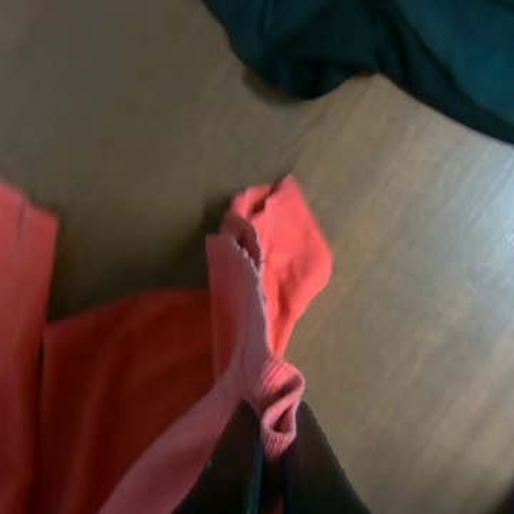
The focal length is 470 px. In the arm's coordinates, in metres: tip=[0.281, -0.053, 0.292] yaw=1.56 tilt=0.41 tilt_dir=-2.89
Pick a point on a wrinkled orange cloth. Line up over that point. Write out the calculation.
Wrinkled orange cloth: pixel (60, 416)
Where the gripper would land: (311, 288)
Offset right in the image ≈ -0.222 m
Offset up in the image ≈ -0.117 m
Image right, in the arm's axes = (cos(yaw), sin(yaw)) = (cos(1.56), sin(1.56)) = (0.011, 1.000)
Image up, in the arm's axes = (-sin(yaw), cos(yaw)) = (-1.000, 0.011)
Move = offset right × image right + offset up × image up = -0.222 × (0.011, 1.000) + (-0.117) × (-1.000, 0.011) = (0.115, -0.223) m
Target = tip + move = (0.281, -0.053) + (0.115, -0.223) = (0.396, -0.276) m
Length of the move = √(0.115² + (-0.223)²) = 0.251 m
Lined up before the move (within 0.02 m)? 0.251 ≥ 0.02, so no
